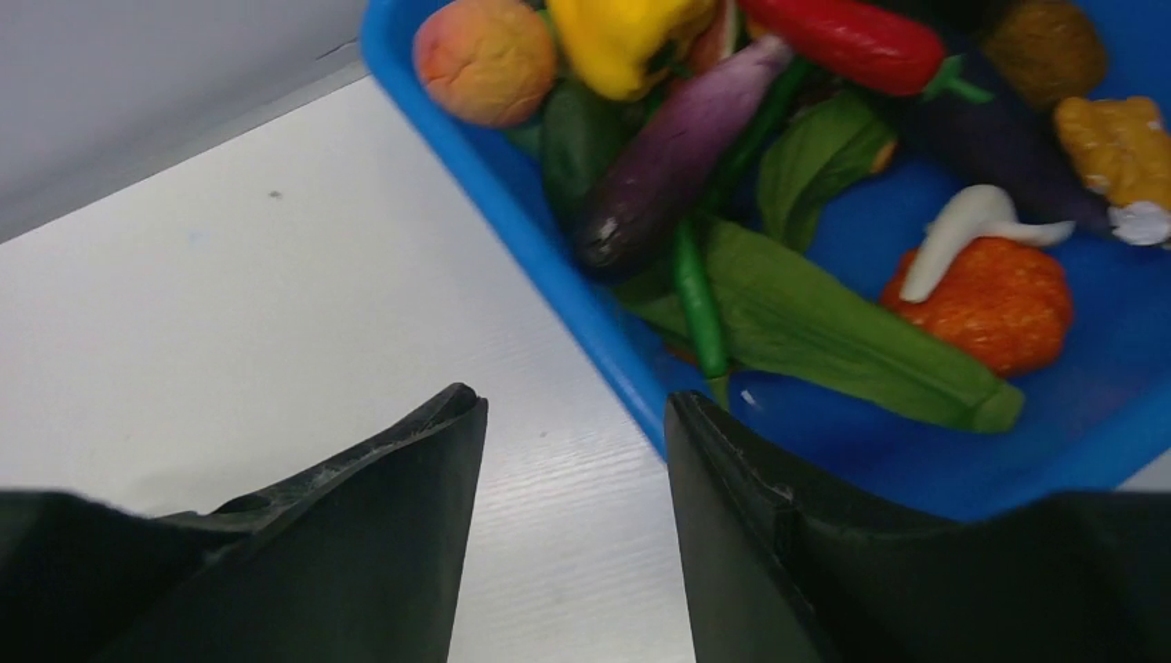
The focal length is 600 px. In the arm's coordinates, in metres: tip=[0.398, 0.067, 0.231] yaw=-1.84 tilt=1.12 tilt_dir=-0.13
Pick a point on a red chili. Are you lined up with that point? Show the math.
Red chili: at (880, 49)
Where the gripper would land, going straight down: (639, 428)
Error right in the image ≈ 0.104 m
Error up in the image ≈ 0.153 m
Image right, in the arm's axes = (cos(yaw), sin(yaw)) = (cos(-1.84), sin(-1.84)) = (-0.266, -0.964)
Image up, in the arm's axes = (-sin(yaw), cos(yaw)) = (0.964, -0.266)
Move = error right · image right + error up · image up = 0.104 · (-0.266, -0.964) + 0.153 · (0.964, -0.266) = (0.120, -0.141) m
New position = tip + move = (0.398, 0.067) + (0.120, -0.141) = (0.518, -0.074) m
Distance to move = √(0.120² + (-0.141)²) = 0.185 m
Lined up (within 0.02 m)? 0.185 ≥ 0.02, so no
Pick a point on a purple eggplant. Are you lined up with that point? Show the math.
Purple eggplant: at (648, 189)
Where the gripper would land, going straight down: (639, 428)
Error right in the image ≈ 0.006 m
Error up in the image ≈ 0.103 m
Image right, in the arm's axes = (cos(yaw), sin(yaw)) = (cos(-1.84), sin(-1.84)) = (-0.266, -0.964)
Image up, in the arm's axes = (-sin(yaw), cos(yaw)) = (0.964, -0.266)
Move = error right · image right + error up · image up = 0.006 · (-0.266, -0.964) + 0.103 · (0.964, -0.266) = (0.098, -0.033) m
New position = tip + move = (0.398, 0.067) + (0.098, -0.033) = (0.496, 0.034) m
Distance to move = √(0.098² + (-0.033)²) = 0.103 m
Lined up (within 0.02 m)? 0.103 ≥ 0.02, so no
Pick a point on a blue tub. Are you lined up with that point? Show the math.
Blue tub: at (1091, 431)
Where the gripper would land, going straight down: (639, 428)
Error right in the image ≈ 0.160 m
Error up in the image ≈ -0.002 m
Image right, in the arm's axes = (cos(yaw), sin(yaw)) = (cos(-1.84), sin(-1.84)) = (-0.266, -0.964)
Image up, in the arm's axes = (-sin(yaw), cos(yaw)) = (0.964, -0.266)
Move = error right · image right + error up · image up = 0.160 · (-0.266, -0.964) + (-0.002) · (0.964, -0.266) = (-0.044, -0.154) m
New position = tip + move = (0.398, 0.067) + (-0.044, -0.154) = (0.354, -0.087) m
Distance to move = √((-0.044)² + (-0.154)²) = 0.160 m
Lined up (within 0.02 m)? 0.160 ≥ 0.02, so no
